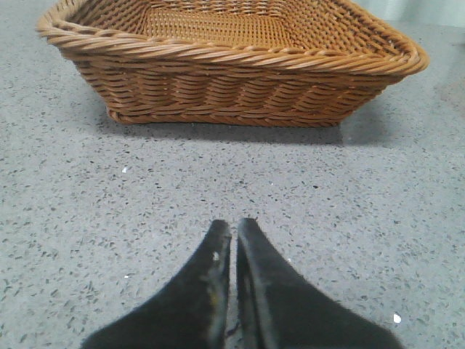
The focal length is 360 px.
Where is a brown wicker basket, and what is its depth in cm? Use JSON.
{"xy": [232, 81], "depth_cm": 21.6}
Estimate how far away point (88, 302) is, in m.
0.141
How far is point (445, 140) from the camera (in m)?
0.279
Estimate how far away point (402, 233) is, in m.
0.191
